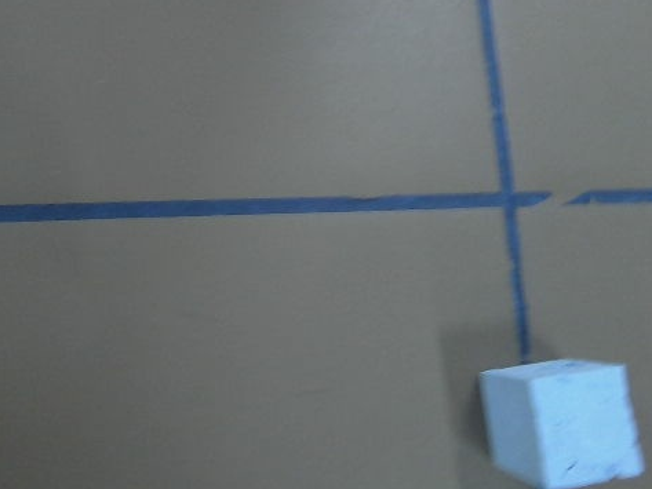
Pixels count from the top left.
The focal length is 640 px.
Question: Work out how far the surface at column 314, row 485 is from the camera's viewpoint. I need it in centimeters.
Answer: approx. 38.3 cm

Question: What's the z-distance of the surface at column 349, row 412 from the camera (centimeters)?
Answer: approx. 39.2 cm

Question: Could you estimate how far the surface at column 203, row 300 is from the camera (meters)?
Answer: approx. 0.379 m

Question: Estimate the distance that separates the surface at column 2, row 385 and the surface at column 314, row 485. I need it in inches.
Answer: approx. 7.4 in

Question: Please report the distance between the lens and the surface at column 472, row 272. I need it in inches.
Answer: approx. 16.5 in

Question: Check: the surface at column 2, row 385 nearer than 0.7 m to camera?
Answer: yes

